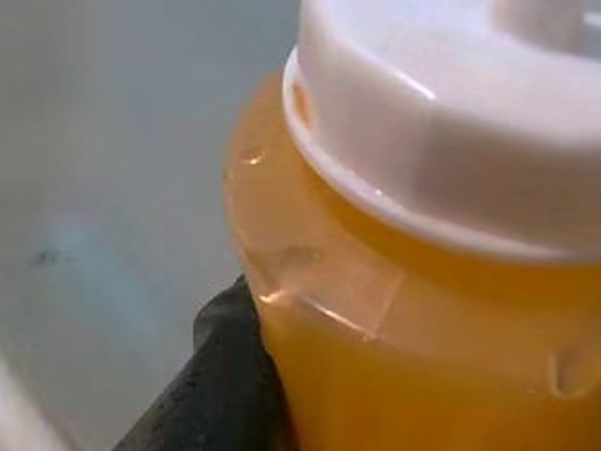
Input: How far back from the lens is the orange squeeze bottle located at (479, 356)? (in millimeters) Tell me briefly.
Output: Close to 57 mm.
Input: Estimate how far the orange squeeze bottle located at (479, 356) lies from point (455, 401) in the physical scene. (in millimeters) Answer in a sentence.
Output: That's roughly 4 mm.
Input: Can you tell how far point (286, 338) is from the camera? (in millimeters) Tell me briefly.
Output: Roughly 64 mm from the viewpoint.
